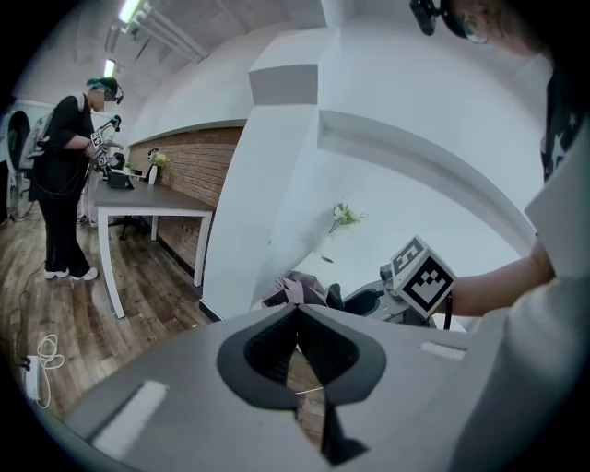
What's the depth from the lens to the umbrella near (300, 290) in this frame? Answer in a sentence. The range from the camera to the umbrella near (300, 290) is 0.197 metres.
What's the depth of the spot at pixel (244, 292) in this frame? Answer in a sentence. The range from the camera to the spot at pixel (244, 292) is 0.728 metres.
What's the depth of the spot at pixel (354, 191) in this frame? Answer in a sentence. The range from the camera to the spot at pixel (354, 191) is 0.684 metres.
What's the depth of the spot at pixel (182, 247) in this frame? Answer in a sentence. The range from the camera to the spot at pixel (182, 247) is 1.233 metres.
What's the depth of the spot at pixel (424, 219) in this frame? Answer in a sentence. The range from the camera to the spot at pixel (424, 219) is 0.579 metres.
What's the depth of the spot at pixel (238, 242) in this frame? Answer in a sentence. The range from the camera to the spot at pixel (238, 242) is 0.717 metres.
